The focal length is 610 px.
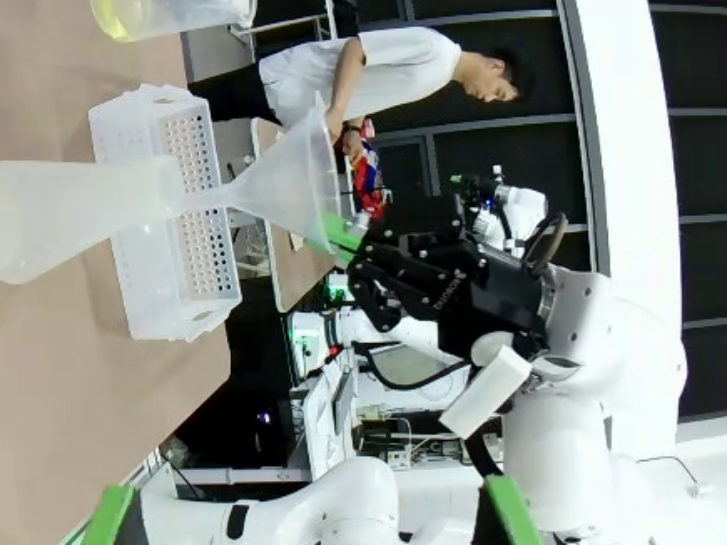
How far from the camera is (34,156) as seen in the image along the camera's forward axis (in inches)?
19.70

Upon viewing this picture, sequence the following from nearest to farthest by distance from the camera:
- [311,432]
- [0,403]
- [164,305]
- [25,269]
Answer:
1. [0,403]
2. [25,269]
3. [164,305]
4. [311,432]

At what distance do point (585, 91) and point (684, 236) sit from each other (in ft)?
4.643

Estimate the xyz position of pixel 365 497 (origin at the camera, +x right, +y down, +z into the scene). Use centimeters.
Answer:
(0.5, 31.0, 79.9)

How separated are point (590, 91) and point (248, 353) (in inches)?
145.63

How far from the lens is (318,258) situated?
241.5 cm

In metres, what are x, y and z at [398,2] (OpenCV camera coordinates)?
(0.335, -2.352, 4.925)

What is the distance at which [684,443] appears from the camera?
14.846 feet

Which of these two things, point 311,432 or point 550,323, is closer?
point 550,323

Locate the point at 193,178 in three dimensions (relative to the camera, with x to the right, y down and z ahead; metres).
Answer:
(-0.234, -0.134, 0.811)

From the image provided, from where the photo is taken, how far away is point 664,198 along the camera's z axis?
14.618 ft

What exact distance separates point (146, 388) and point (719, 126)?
199.45 inches

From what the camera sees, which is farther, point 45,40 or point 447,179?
point 447,179

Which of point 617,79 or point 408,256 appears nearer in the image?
point 408,256

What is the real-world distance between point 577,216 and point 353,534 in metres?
4.456

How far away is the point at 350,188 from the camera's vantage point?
12.875 feet

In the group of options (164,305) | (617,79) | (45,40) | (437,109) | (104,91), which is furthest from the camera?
(437,109)

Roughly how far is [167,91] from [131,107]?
0.284ft

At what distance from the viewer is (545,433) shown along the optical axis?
477 mm

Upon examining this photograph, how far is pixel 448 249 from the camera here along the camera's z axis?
0.429 metres

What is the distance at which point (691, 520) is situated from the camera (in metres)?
3.488

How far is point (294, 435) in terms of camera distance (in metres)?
2.891

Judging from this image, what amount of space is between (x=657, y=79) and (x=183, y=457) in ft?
14.279
